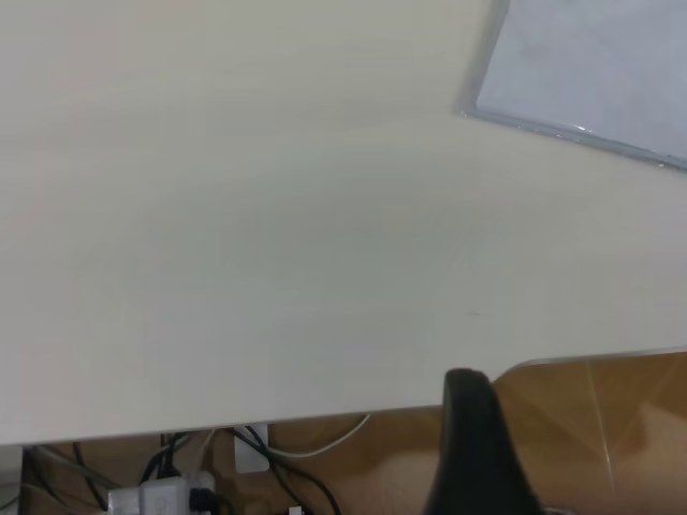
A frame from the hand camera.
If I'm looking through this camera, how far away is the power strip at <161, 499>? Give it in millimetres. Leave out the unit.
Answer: 1093
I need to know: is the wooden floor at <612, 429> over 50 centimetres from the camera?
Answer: yes
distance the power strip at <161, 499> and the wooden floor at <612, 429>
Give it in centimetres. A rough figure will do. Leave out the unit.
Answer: 80
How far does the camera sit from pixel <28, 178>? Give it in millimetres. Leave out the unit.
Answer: 514
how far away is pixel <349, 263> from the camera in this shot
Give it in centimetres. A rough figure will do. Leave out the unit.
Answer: 48
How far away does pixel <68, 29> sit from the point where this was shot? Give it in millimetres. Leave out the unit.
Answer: 554
